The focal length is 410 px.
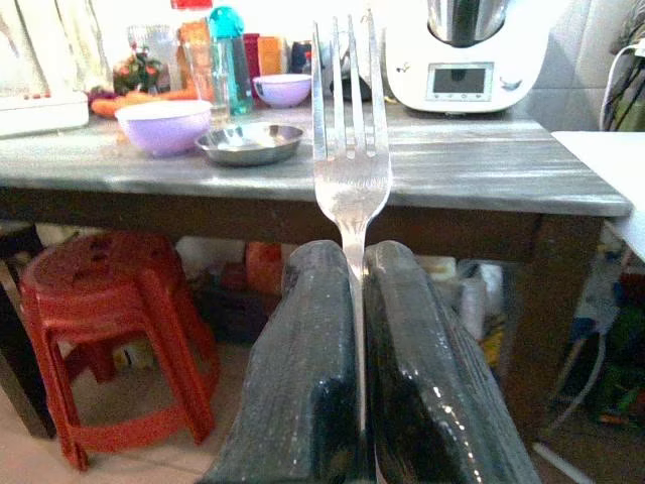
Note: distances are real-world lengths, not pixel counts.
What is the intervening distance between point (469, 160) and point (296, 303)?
0.499 metres

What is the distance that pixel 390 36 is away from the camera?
797 mm

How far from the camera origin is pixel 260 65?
0.992 m

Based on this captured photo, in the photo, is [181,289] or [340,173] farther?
[181,289]

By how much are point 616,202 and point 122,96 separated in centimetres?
103.7

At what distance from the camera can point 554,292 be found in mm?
467

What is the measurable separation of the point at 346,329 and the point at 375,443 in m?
0.023

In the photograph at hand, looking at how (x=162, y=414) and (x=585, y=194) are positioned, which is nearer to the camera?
(x=585, y=194)

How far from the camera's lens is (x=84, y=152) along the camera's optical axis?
0.655 meters

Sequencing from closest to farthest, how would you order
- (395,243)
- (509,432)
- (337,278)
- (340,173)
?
1. (509,432)
2. (337,278)
3. (395,243)
4. (340,173)

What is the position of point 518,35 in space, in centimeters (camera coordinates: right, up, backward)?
(35.1, 35.8, -72.8)

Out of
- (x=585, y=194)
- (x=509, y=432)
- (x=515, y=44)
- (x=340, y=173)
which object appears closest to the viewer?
(x=509, y=432)

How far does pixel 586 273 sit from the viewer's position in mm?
440

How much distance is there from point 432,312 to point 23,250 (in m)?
1.247

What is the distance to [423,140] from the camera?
2.033 feet

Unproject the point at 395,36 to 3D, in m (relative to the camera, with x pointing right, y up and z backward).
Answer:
(0.143, 0.388, -0.794)

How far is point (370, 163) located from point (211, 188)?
39.0 centimetres

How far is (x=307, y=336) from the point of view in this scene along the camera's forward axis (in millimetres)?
63

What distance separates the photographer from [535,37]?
718 millimetres

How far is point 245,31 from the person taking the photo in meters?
1.065

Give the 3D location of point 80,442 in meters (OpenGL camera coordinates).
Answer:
(-0.518, -0.441, -0.875)

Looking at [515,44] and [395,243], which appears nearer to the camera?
[395,243]

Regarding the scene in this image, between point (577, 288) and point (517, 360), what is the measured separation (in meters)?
0.130
